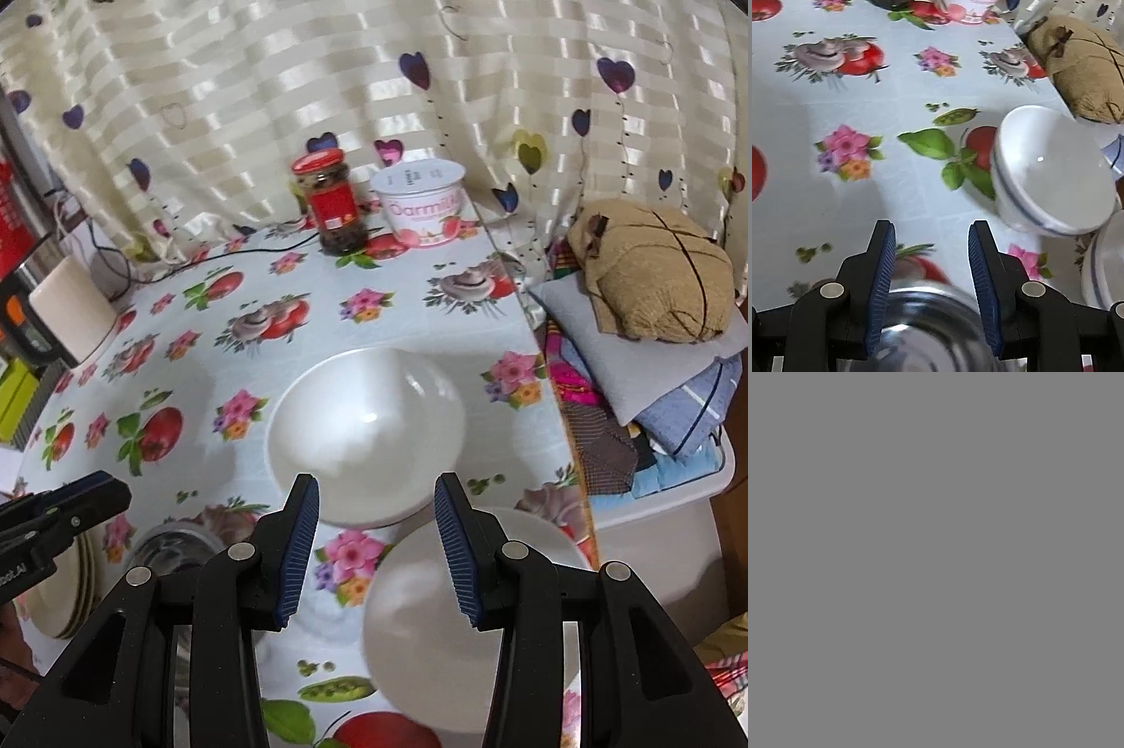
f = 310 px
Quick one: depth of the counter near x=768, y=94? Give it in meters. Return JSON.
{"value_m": 0.254}
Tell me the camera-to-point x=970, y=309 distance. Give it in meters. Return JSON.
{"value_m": 0.187}
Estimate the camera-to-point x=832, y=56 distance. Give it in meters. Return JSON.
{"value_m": 0.304}
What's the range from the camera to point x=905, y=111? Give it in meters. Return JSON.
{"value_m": 0.294}
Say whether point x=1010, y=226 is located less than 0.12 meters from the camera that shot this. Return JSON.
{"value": false}
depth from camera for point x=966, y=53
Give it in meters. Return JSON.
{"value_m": 0.376}
